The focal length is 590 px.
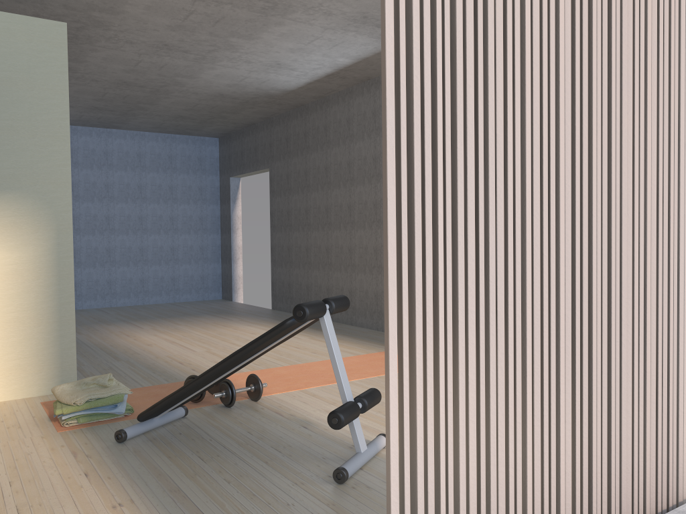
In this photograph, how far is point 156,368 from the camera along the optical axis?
4784mm

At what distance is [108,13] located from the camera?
452cm

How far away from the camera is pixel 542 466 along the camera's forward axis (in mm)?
1387

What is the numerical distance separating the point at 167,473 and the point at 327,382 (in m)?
1.74

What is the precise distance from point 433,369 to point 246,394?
115 inches

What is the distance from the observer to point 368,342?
584 cm

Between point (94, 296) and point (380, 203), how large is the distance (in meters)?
5.13

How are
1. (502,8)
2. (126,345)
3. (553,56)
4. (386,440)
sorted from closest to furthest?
1. (386,440)
2. (502,8)
3. (553,56)
4. (126,345)

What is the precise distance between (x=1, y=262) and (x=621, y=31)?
3.78m

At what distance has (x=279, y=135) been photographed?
27.3 feet

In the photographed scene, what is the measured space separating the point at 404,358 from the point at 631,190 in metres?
0.84

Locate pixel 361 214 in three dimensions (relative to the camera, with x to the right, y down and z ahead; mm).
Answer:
(209, -482, 6734)

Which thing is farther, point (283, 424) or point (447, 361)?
point (283, 424)

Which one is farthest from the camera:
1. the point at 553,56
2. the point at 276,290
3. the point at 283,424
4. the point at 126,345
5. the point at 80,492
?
the point at 276,290

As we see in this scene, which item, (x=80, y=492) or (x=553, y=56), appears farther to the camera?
(x=80, y=492)

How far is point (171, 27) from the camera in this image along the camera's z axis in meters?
4.83

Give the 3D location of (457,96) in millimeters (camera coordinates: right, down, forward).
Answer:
(233, -326, 1205)

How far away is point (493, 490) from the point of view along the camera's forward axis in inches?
50.5

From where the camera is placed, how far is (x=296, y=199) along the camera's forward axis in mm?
7969

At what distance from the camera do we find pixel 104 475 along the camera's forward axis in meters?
2.61

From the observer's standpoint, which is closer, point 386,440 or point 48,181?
point 386,440

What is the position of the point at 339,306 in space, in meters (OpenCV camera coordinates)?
(-0.02, 0.24, 2.83)

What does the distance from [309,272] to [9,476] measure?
5.29 m
